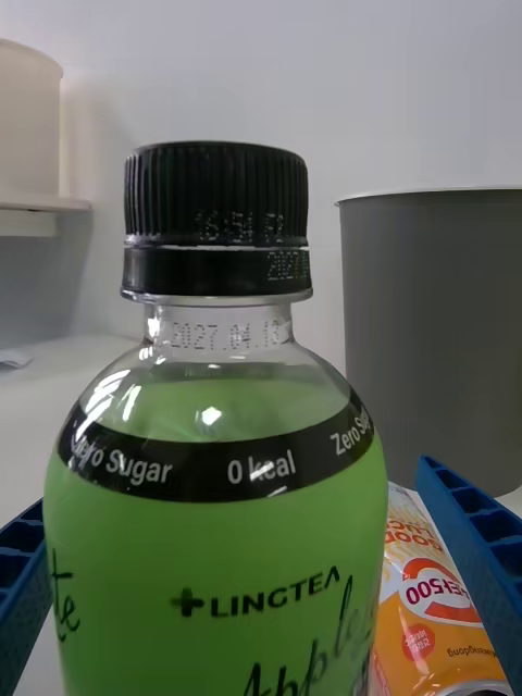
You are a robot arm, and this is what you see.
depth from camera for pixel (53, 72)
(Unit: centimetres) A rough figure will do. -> 74
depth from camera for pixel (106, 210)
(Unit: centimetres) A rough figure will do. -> 76
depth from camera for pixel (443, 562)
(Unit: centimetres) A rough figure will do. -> 20
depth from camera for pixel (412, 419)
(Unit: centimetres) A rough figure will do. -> 33
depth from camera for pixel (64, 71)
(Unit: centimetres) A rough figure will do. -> 74
